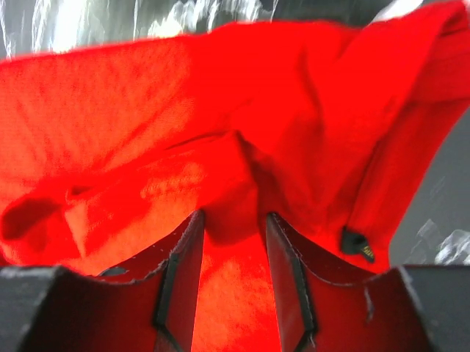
**What about the small black tag, within 10 centimetres of the jaw tips? Reply YES or NO.**
YES.

